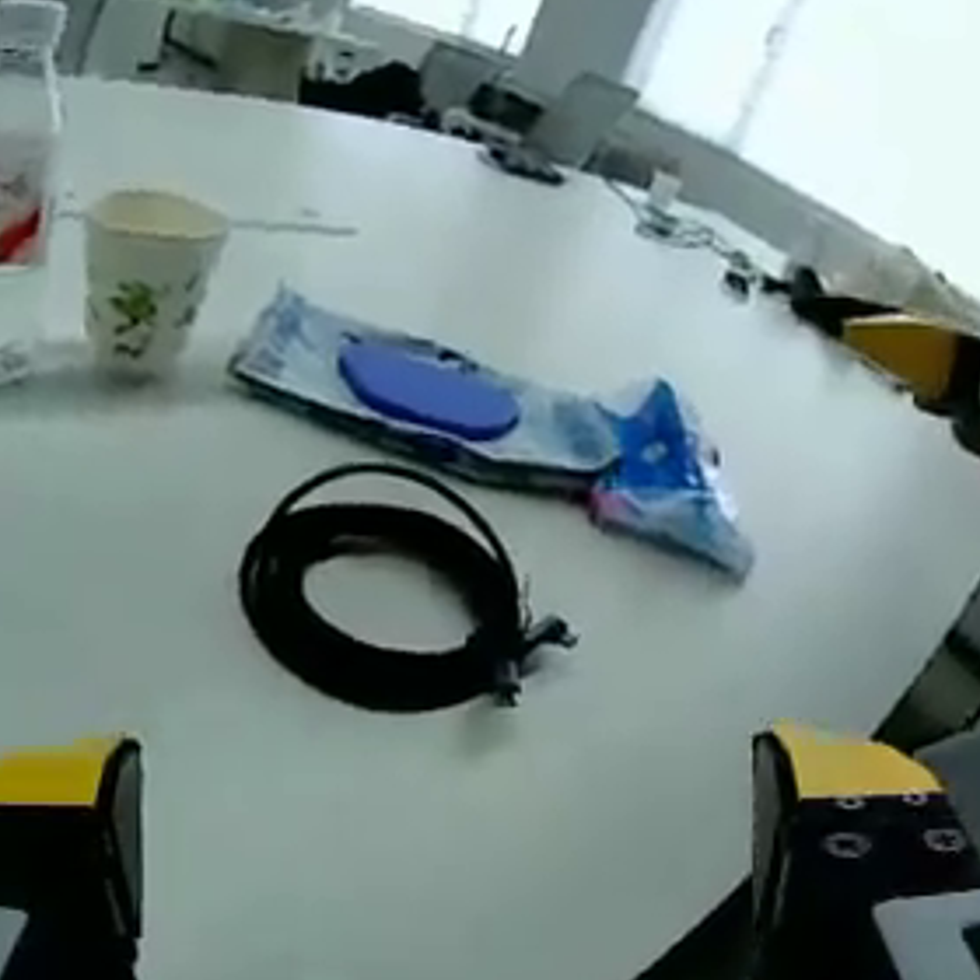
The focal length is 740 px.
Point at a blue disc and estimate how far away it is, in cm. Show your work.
Location: (418, 390)
Edges: (340, 366), (518, 417)
Apparent size = sqrt((518 - 340)^2 + (417 - 366)^2) = 185 px
Actual size: about 10.7 cm
Distance from the camera = focal length * actual size / apparent size = 740 * 10.7 / 185 = 42.8 cm
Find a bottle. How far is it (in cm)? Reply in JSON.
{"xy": [8, 120], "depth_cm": 24.9}
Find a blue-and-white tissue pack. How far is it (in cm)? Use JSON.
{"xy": [288, 348], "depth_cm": 41.2}
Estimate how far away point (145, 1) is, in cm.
264.0
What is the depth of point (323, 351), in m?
0.430
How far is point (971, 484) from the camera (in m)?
0.752
